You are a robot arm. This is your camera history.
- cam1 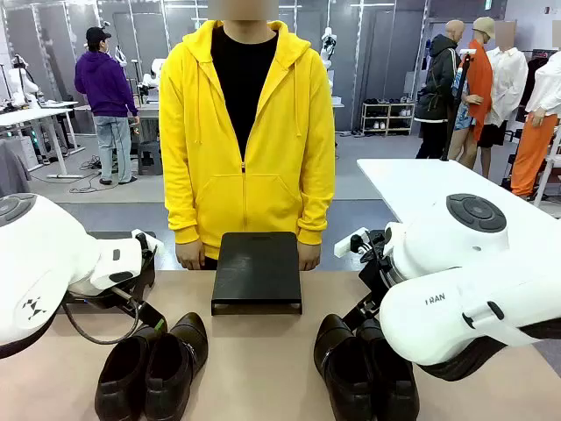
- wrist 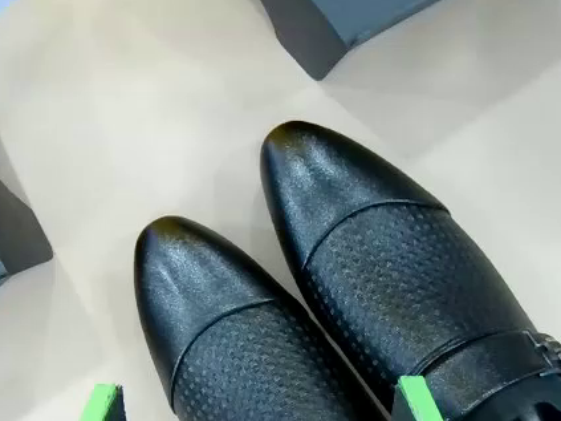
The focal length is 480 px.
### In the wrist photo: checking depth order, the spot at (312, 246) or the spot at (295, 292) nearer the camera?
the spot at (312, 246)

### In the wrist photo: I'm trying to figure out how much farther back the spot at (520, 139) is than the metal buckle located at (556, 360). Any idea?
10.4cm

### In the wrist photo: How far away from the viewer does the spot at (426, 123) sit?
26.7cm

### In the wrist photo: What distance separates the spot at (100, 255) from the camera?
26.1cm

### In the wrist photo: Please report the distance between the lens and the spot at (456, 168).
26.0cm

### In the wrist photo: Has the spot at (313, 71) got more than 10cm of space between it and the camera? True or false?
true

